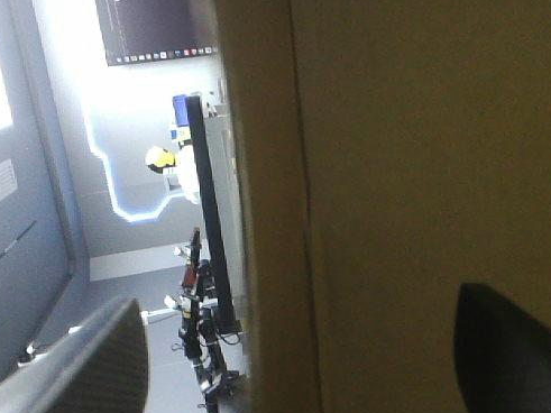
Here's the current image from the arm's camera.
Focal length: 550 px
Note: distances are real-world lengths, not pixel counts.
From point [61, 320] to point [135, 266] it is 0.90 meters.
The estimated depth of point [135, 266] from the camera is 6.07 meters.
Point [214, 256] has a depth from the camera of 2.20 meters.
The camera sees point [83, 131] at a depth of 5.76 meters.
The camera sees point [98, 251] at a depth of 6.13 meters.
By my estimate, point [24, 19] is 5.29 meters from the camera.
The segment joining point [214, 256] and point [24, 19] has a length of 4.23 meters.
